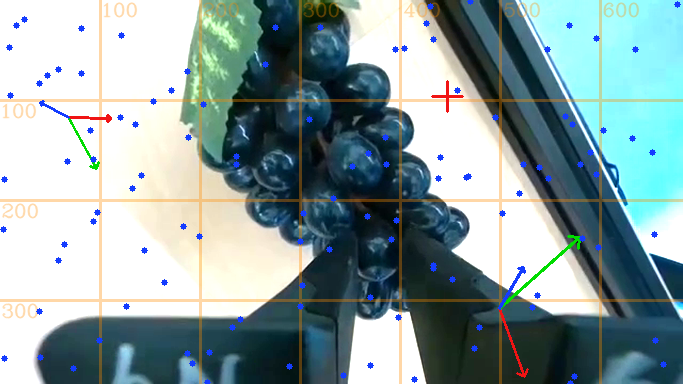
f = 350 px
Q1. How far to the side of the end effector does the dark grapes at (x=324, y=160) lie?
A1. 0.6 inches to the left.

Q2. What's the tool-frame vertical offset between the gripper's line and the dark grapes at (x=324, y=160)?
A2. 1.0 inches up.

